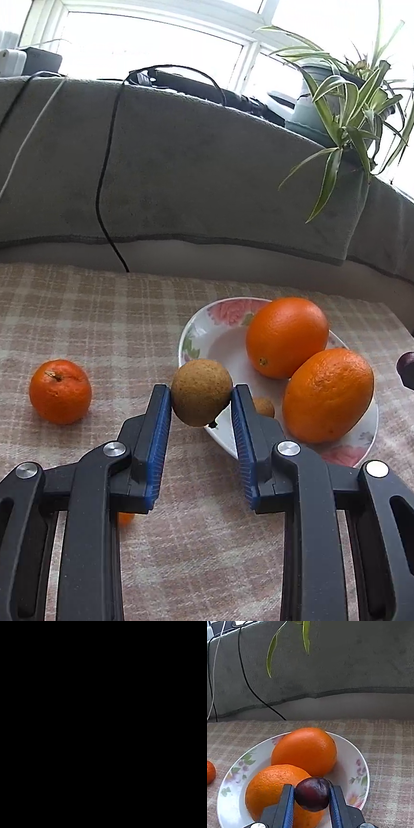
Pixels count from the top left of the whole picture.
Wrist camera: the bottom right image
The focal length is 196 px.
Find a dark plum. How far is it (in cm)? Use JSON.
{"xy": [312, 793], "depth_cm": 10.9}
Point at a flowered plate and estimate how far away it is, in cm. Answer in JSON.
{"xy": [357, 763], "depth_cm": 21.3}
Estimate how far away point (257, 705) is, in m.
0.419
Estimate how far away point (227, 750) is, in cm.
34.5
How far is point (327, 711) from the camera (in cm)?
37.1
